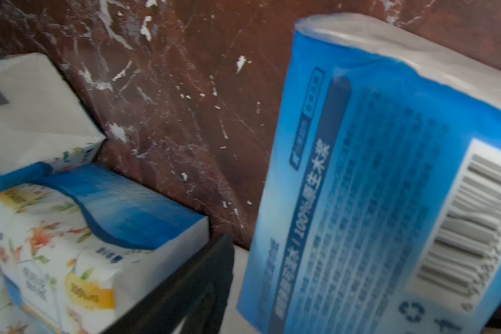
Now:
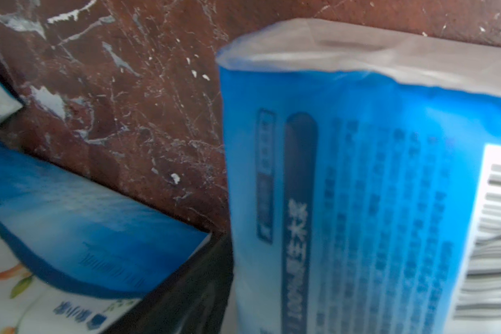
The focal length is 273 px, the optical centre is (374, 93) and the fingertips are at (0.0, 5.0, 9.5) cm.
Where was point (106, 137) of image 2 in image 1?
[146, 151]
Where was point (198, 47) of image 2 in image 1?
[181, 77]
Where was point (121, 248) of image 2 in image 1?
[144, 221]
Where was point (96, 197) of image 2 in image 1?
[139, 193]
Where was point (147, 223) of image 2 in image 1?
[165, 208]
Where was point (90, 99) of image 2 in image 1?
[135, 126]
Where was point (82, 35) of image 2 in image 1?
[127, 85]
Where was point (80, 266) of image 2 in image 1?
[117, 229]
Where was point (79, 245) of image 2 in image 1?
[121, 218]
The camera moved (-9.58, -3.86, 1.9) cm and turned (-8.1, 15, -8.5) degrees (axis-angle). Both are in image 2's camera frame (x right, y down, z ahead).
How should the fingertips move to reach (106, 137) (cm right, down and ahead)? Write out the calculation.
Same point in image 1: (146, 151)
Lens distortion: small
Corrected for the turn = (146, 151) rotated by (8.1, -15, 8.5) degrees = (-15, 73)
Disparity in x = -15 - 106 = -121 px
Pixels from centre = -15 - 374 = -389 px
Depth = (focal length * move right - pixels from centre * move ahead) / disparity = (273 * (-9.58) - (-389) * 1.9) / (-121) = (-2615.34 - (-739.1)) / (-121) = -1876.24 / (-121) = 15.5 cm
Right of the camera ≈ -15.3 cm
Down from the camera ≈ 2.3 cm
Offset = (right, down, depth) - fingertips = (-15.3, 2.3, 15.5) - (0.0, 5.0, 9.5) = (-15.3, -2.7, 6.0) cm
Between the fingers? no
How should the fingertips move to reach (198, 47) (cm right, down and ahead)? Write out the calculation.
Same point in image 1: (181, 77)
Lens distortion: small
Corrected for the turn = (181, 77) rotated by (8.1, -15, 8.5) degrees = (46, -17)
Disparity in x = 46 - 198 = -152 px
Pixels from centre = 46 - 374 = -328 px
Depth = (focal length * move right - pixels from centre * move ahead) / disparity = (273 * (-9.58) - (-328) * 1.9) / (-152) = (-2615.34 - (-623.2)) / (-152) = -1992.14 / (-152) = 13.1 cm
Right of the camera ≈ -8.5 cm
Down from the camera ≈ -2.1 cm
Offset = (right, down, depth) - fingertips = (-8.5, -2.1, 13.1) - (0.0, 5.0, 9.5) = (-8.5, -7.1, 3.6) cm
Between the fingers? no
